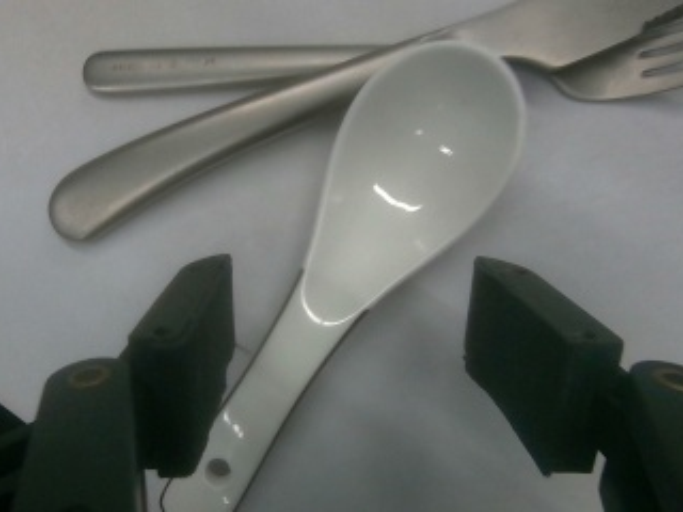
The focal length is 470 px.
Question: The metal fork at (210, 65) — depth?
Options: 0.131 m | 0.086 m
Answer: 0.131 m

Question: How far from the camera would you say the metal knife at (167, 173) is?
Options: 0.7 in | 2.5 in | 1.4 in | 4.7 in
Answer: 4.7 in

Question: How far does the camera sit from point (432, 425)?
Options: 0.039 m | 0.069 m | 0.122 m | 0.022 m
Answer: 0.122 m

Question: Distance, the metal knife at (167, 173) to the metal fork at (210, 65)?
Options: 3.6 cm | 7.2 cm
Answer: 3.6 cm

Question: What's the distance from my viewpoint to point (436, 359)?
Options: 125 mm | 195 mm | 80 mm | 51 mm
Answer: 125 mm

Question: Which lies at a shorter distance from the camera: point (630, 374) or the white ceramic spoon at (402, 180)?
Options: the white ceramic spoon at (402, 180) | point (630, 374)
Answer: point (630, 374)

